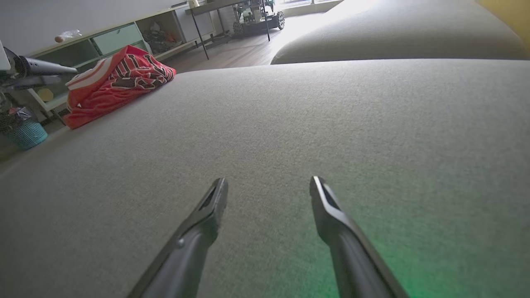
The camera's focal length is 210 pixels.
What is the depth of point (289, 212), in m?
0.123
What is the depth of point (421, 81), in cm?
20.6
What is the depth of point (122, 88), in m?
0.352
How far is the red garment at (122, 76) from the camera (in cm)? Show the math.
Actual size ~ 18.0 cm
Endpoints: (67, 106), (155, 59)
Apparent size = sqrt((155 - 67)**2 + (106 - 59)**2) = 100 px
Distance from the camera = focal length * actual size / apparent size = 210 * 18.0 / 100 = 37.8 cm
